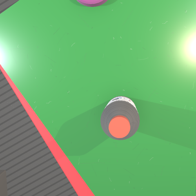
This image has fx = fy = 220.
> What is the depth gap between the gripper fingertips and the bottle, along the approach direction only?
18.1 cm
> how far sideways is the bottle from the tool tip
Right: 1.0 cm
